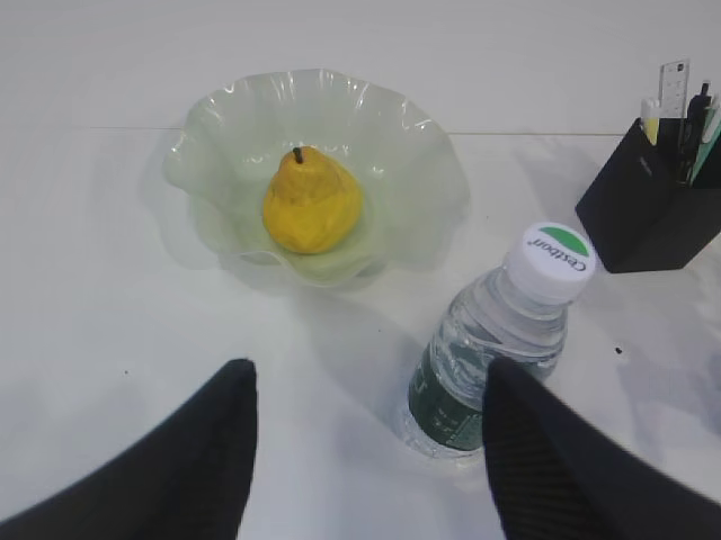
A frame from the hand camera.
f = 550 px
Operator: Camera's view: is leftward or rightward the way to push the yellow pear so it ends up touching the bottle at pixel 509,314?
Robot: rightward
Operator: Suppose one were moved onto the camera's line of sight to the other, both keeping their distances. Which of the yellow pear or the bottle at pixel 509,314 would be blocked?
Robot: the yellow pear
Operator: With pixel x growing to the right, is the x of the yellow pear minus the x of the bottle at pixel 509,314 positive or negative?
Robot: negative
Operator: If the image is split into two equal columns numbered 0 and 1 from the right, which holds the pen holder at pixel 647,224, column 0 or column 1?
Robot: column 0
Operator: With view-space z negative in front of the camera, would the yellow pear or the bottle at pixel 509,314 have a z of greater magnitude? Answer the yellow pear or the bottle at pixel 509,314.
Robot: the yellow pear
